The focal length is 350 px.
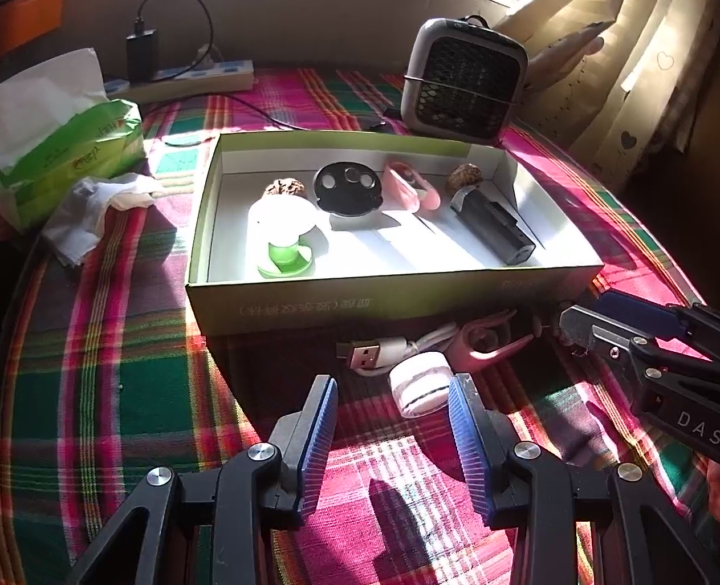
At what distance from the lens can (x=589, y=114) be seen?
23.74 inches

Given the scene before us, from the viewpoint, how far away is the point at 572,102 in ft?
2.031

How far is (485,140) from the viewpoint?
0.330 metres

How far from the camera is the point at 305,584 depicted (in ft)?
0.314

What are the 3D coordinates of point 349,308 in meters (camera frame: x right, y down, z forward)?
(-0.005, 0.007, 0.160)

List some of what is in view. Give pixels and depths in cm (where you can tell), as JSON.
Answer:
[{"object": "shallow cardboard box", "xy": [336, 300], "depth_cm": 15.4}, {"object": "green tissue pack", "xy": [73, 146]}, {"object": "white-and-green lamp", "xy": [283, 232], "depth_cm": 16.9}, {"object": "pink clip", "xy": [410, 186], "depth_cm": 23.5}, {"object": "black disc", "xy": [348, 186], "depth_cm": 22.3}, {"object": "USB cable", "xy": [370, 354]}]

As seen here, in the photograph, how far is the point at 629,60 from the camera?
0.475 m

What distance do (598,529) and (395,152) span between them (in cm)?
26.8

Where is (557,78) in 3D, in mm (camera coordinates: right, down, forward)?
(371, -419, 507)

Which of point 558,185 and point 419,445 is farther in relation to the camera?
point 558,185

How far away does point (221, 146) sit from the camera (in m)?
0.223

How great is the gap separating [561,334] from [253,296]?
0.167 metres

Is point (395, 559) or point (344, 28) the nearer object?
point (395, 559)

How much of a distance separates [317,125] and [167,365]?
0.888 feet

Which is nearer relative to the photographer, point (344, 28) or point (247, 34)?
point (247, 34)

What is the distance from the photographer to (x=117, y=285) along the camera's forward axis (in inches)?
6.57

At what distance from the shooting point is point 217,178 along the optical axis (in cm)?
21.8

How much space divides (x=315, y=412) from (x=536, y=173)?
0.373 metres
